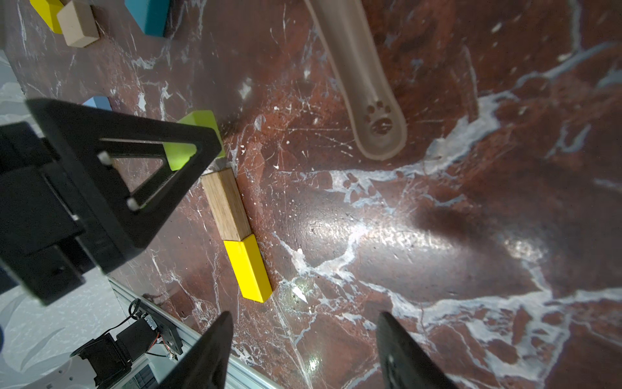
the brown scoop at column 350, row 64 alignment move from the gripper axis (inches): right 0.8; up 3.7
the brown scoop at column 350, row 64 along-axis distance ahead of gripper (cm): 4.8
